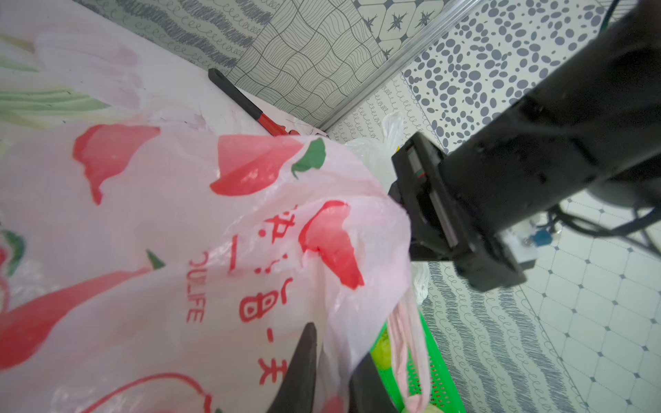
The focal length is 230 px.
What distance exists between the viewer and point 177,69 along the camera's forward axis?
36.4cm

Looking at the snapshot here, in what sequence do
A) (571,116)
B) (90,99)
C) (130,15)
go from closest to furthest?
1. (571,116)
2. (90,99)
3. (130,15)

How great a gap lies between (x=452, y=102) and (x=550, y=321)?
18.57 inches

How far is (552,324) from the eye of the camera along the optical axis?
439 millimetres

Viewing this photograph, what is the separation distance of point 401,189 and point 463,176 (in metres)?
0.039

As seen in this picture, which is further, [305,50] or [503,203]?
[305,50]

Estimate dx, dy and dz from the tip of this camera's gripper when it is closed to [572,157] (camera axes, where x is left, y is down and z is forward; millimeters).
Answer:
(-111, -69, 10)

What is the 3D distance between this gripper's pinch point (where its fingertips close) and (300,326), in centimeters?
4.0

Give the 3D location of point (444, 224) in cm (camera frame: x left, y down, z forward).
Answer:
(-6.6, 1.2, 13.1)

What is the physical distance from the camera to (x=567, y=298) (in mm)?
430

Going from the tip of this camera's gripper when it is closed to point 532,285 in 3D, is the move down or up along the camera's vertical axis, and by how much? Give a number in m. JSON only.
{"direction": "down", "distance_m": 0.103}

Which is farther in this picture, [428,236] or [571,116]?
[428,236]

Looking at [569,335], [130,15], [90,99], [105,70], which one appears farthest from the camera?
[569,335]

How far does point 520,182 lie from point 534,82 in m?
0.535

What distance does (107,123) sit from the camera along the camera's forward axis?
0.251m

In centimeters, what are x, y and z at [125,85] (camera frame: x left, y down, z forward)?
(25.1, -13.4, 28.6)

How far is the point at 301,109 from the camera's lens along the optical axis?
26.65 inches

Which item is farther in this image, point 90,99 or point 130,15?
point 130,15

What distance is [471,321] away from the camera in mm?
511

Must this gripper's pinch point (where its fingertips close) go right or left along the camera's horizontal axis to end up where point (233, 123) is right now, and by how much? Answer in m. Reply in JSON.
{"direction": "left", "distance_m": 0.167}

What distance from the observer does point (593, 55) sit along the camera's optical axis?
97 millimetres

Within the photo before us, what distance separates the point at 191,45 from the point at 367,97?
1.487 ft

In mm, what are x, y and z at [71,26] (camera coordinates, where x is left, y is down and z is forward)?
(297, -189, 267)

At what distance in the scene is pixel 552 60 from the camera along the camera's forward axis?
1.519 feet

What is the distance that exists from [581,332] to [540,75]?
0.465 meters

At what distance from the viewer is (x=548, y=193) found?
11.5 cm

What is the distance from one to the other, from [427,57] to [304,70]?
12.70 inches
